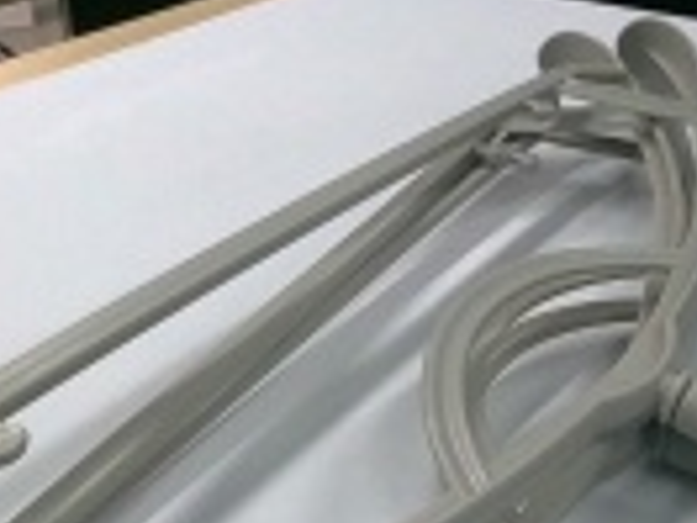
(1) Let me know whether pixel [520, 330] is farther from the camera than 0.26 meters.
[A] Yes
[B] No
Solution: [A]
